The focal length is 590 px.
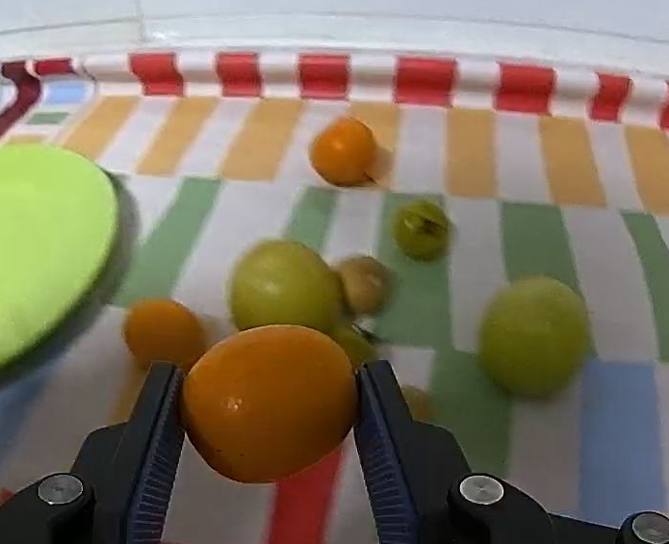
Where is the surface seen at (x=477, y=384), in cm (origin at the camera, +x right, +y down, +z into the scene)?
(6.3, 4.9, 25.1)

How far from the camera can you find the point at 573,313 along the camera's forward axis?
0.226 m

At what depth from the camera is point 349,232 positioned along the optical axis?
32.6 cm

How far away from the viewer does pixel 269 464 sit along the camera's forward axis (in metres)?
0.105

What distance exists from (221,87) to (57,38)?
0.165 meters

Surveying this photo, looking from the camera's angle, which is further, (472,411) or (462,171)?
(462,171)

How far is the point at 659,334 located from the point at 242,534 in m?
0.214

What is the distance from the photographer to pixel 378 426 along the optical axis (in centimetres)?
9.5

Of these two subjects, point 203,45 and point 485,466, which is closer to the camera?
point 485,466

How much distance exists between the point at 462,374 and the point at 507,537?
19.2 centimetres

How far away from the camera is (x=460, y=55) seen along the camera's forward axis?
0.401m

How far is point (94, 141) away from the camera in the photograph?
407 mm

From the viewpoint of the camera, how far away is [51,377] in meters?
0.253

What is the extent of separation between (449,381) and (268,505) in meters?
0.093

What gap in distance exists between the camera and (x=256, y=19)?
42.0cm

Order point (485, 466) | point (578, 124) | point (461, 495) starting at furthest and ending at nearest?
point (578, 124) → point (485, 466) → point (461, 495)

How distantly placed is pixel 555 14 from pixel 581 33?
0.081ft

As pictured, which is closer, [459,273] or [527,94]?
[459,273]

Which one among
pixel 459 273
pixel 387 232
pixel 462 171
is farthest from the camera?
pixel 462 171

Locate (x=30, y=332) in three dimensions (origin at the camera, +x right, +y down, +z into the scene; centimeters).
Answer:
(-14.0, 3.1, 25.0)

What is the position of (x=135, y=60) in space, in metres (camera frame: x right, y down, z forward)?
(-0.155, -0.166, 0.427)

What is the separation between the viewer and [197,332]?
0.820ft

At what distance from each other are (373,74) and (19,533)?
0.396 m
